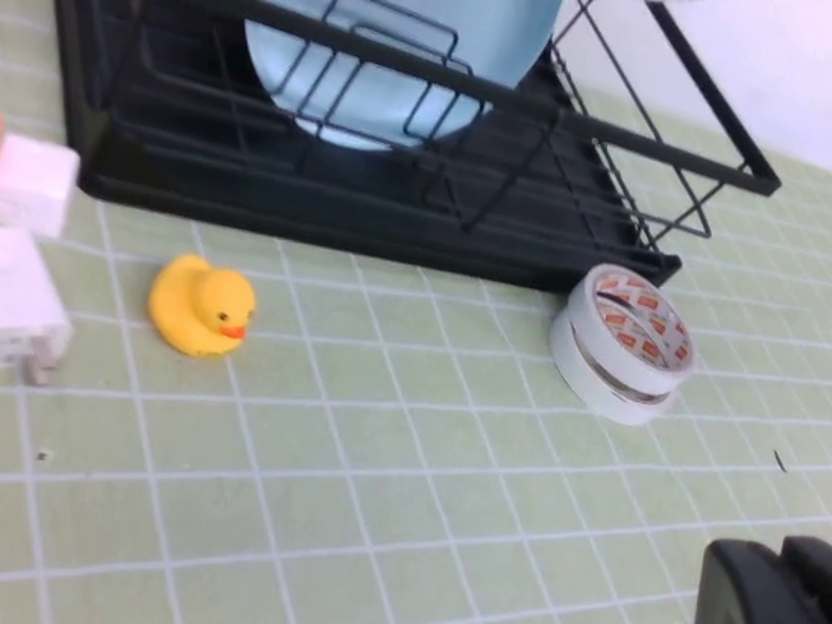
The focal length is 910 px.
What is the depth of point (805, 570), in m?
0.10
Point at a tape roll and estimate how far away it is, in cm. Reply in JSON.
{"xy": [630, 328], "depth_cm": 63.6}
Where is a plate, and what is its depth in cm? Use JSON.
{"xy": [384, 108], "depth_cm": 54.9}
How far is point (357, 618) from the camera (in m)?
0.40
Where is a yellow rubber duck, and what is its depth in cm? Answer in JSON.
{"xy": [199, 305], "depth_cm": 41.5}
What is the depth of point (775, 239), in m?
0.91
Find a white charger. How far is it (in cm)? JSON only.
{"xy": [0, 316], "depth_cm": 35.6}
